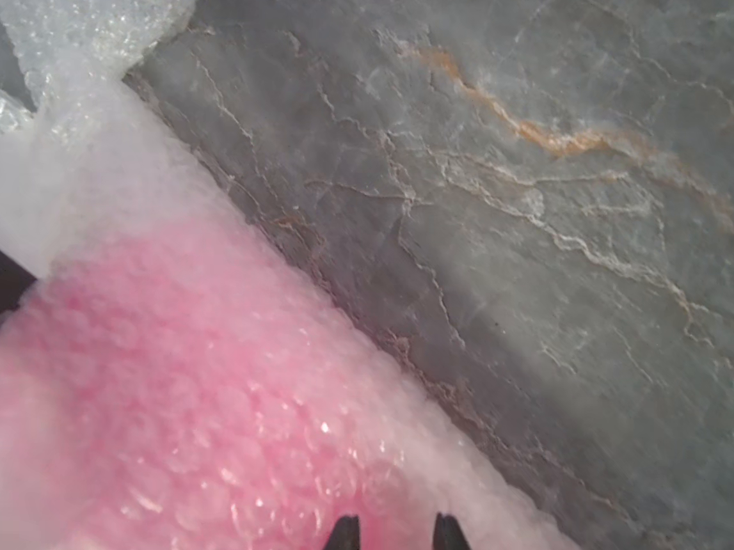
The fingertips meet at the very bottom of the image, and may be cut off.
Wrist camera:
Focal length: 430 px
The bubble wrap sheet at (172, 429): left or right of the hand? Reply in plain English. left
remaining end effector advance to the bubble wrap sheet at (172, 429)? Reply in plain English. Roughly 1.4 centimetres.
